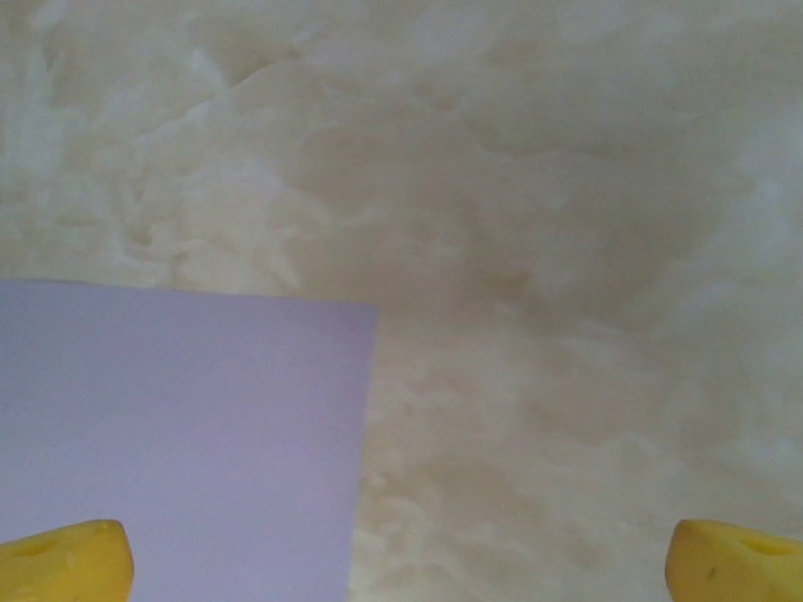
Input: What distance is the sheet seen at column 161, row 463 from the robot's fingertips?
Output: 0.157 m, roughly.
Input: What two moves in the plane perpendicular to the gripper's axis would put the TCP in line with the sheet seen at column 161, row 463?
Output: It's 0.094 m to the left and 0.066 m down.
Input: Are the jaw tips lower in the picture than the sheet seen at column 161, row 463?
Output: Yes.
